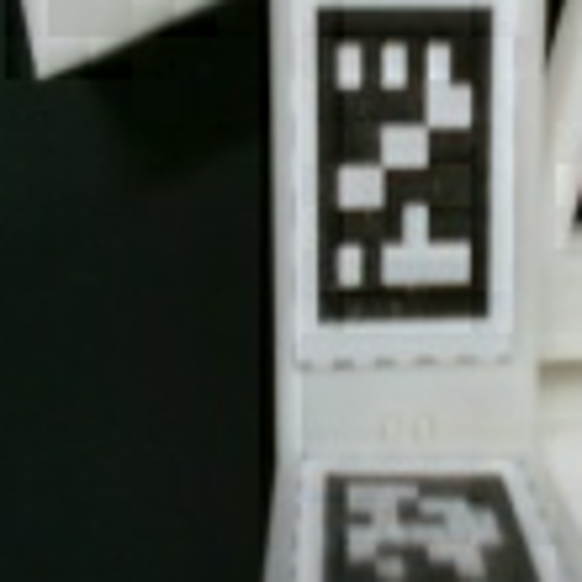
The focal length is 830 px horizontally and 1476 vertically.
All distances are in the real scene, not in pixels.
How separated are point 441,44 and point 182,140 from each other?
0.094 m

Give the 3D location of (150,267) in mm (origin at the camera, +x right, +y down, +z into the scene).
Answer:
(-32, -3, 199)

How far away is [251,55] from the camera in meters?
0.192

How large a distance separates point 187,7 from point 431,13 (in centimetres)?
6.5

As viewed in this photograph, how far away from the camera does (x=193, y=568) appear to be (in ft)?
0.676

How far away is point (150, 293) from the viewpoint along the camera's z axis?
199 mm

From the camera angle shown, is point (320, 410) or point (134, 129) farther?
point (134, 129)

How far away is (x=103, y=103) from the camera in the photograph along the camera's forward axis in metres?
0.195

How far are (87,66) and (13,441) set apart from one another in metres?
0.052

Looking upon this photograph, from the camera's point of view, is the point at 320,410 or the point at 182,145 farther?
the point at 182,145

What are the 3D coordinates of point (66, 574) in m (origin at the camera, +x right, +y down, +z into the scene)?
(-0.053, 0.038, 0.207)

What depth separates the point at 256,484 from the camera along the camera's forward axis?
20.3cm

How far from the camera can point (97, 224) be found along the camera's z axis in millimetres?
198

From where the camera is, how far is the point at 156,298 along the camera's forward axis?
0.199 metres

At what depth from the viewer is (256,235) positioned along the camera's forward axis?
0.197m

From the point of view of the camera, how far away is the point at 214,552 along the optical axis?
205mm

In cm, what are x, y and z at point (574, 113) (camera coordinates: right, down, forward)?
(4.6, -1.6, 13.1)

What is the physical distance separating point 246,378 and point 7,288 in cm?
5.5

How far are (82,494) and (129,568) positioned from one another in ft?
0.049

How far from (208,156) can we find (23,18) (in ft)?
0.141
